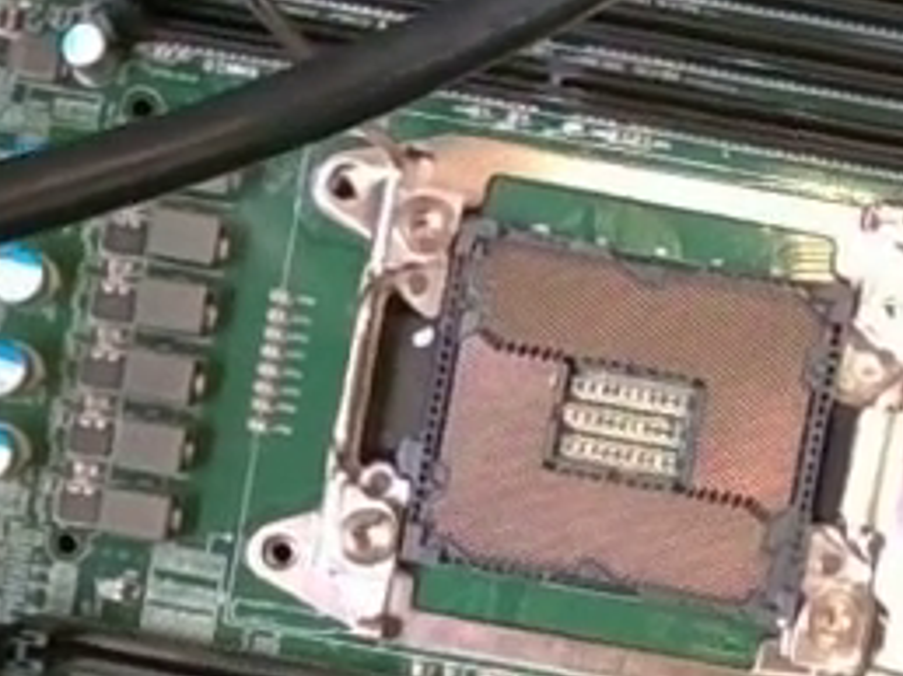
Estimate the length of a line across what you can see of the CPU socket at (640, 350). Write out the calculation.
Physical span: about 7.7 cm
Endpoints: (583, 675), (672, 172)
Span in pixels = sqrt((672 - 583)^2 + (675 - 172)^2) = 511 px
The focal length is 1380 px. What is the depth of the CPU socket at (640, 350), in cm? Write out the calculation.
Distance = focal length * physical span / span in pixels = 1380 * 7.7 / 511 = 20.8 cm
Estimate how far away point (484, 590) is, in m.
0.21
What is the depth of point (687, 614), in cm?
20.9
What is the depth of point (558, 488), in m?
0.21
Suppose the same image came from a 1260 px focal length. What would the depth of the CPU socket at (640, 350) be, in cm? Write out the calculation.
Distance = focal length * physical span / span in pixels = 1260 * 7.7 / 511 = 19.0 cm
